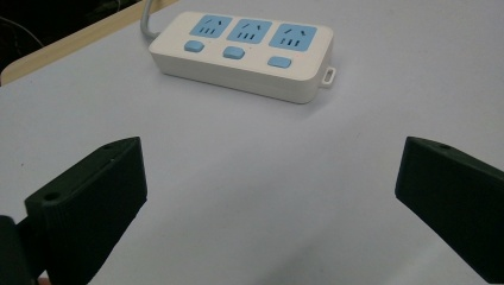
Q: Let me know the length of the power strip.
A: 0.172 meters
